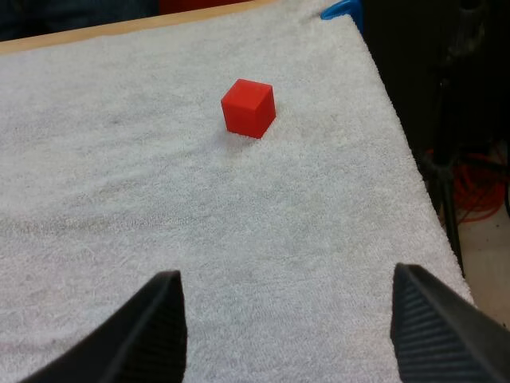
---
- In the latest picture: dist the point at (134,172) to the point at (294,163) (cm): 15.9
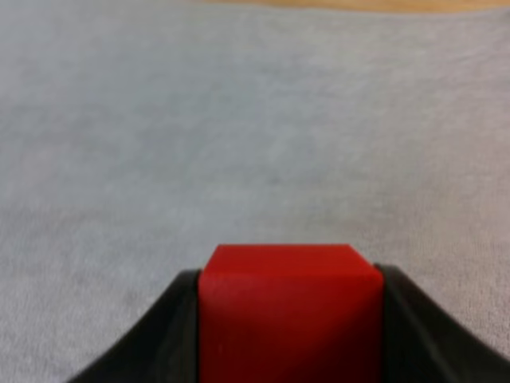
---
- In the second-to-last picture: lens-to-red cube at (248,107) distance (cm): 47.2
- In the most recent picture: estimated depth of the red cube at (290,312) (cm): 11.1
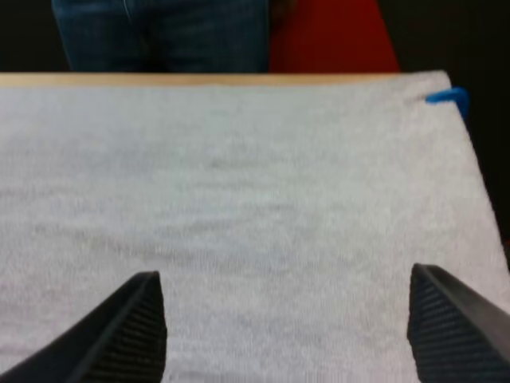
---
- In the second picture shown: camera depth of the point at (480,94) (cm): 47.4
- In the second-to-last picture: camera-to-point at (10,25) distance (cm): 51.2
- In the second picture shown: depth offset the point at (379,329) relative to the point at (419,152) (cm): -34.6
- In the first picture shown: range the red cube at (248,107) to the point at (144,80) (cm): 18.0
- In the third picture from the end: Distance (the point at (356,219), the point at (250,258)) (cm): 9.7
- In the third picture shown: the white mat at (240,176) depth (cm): 55.3
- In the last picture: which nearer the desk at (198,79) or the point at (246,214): point at (246,214)
